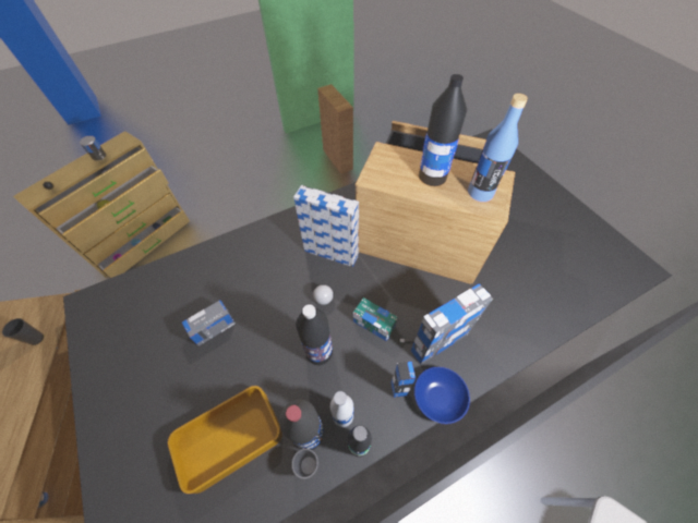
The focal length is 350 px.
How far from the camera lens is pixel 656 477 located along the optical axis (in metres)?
1.606

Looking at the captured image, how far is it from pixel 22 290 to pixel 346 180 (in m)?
2.220

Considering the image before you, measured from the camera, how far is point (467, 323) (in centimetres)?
101.3

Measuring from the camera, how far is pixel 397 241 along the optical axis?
48.22 inches

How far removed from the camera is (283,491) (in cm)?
93.6

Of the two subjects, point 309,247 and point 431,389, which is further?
point 309,247

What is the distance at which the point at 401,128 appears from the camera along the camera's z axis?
126.6cm

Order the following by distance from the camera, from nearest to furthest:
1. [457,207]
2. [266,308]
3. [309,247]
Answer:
[457,207] → [266,308] → [309,247]

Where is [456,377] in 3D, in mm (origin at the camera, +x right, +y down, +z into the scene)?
(322, 348, 1055)

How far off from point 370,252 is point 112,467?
1.017 m

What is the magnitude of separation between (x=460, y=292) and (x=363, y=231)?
410 millimetres

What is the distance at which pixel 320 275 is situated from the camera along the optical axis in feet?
4.284

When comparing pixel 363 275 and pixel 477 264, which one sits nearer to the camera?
pixel 477 264

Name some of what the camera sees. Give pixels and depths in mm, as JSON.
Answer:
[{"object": "box", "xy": [402, 379], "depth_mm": 899}, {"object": "bottle", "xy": [360, 438], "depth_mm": 796}, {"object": "cup", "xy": [304, 463], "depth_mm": 968}]

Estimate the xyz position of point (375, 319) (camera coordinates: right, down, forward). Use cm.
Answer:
(8.5, 18.6, 112.3)

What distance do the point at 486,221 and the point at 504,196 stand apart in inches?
4.15

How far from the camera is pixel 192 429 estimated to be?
101.9cm

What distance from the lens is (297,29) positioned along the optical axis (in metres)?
2.426
